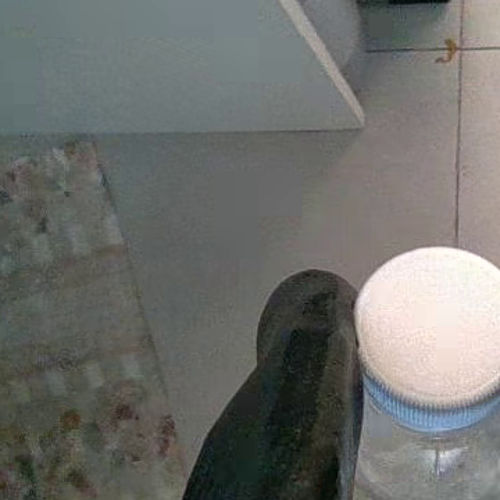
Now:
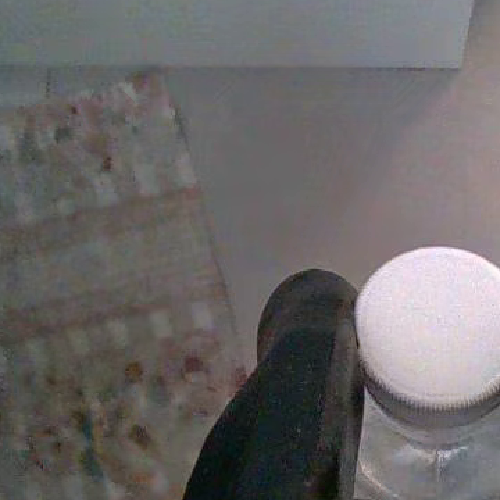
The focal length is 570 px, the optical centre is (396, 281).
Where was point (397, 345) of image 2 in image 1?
moved
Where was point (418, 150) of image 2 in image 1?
[324, 208]
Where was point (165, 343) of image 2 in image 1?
[99, 393]
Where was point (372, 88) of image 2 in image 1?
[280, 149]
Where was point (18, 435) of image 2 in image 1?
out of view
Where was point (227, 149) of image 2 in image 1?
[149, 209]
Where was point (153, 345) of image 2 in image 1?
[87, 394]
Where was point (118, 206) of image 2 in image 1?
[53, 264]
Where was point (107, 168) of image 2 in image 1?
[42, 229]
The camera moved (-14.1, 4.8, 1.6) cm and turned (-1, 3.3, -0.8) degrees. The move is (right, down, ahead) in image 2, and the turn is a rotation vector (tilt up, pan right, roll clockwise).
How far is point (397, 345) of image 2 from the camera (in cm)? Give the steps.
In image 1: it moved, so can't triangulate
Estimated depth ~ 8.4 cm
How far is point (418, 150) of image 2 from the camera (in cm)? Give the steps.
In image 1: (324, 208)
Lens distortion: small
Without the rotation = (324, 208) rotated by (1, -3.3, 0.8) degrees = (291, 196)
Shift in x = 291 - 418 = -127 px
Pixels from centre = 291 - 396 = -105 px
Depth = (focal length * move right - pixels from centre * move ahead) / shift = (570 * (-14.1) - (-105) * 1.6) / (-127) = (-8037 - (-168)) / (-127) = -7869 / (-127) = 62.0 cm
